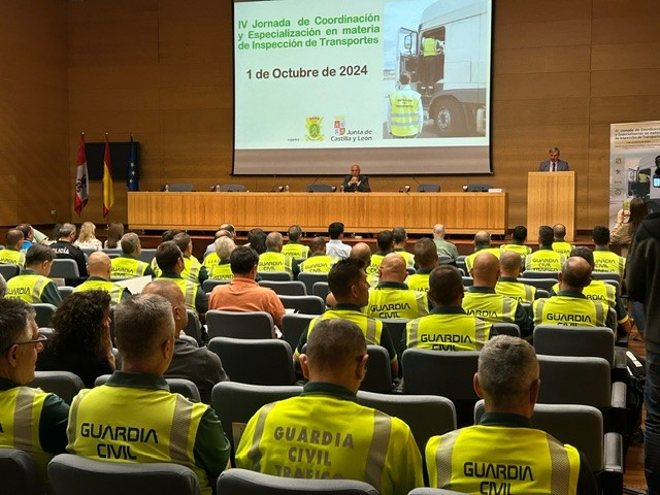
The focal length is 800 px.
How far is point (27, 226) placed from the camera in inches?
421

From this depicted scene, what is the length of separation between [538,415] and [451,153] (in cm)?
1225

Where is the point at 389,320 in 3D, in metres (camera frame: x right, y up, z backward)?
(0.36, -0.44, -4.91)

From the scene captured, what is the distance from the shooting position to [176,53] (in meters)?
16.8

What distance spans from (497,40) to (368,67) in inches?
94.2

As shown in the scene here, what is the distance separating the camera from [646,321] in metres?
3.58

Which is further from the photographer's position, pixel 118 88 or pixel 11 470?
pixel 118 88

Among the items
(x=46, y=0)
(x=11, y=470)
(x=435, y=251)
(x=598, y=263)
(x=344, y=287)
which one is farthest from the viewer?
(x=46, y=0)

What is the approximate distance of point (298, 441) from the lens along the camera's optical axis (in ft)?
7.77

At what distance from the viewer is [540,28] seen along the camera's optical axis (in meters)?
14.4

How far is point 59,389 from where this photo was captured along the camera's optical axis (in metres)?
3.14

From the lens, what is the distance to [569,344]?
4.44 meters

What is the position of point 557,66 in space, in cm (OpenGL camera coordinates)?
(408, 325, -1441)

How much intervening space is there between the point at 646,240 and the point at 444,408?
4.32ft

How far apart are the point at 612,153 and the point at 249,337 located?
1035 centimetres

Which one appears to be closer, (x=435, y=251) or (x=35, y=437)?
(x=35, y=437)

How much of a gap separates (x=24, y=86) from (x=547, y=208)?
10.5 meters

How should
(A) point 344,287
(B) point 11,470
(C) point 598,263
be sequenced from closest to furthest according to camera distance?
(B) point 11,470 → (A) point 344,287 → (C) point 598,263

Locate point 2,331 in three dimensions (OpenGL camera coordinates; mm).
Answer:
(-1077, -277, -2643)

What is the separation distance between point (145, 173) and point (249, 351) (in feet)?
44.0

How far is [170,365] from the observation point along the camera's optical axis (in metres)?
3.50

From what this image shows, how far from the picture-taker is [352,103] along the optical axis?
1516 cm

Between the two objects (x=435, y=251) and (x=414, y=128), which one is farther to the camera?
(x=414, y=128)
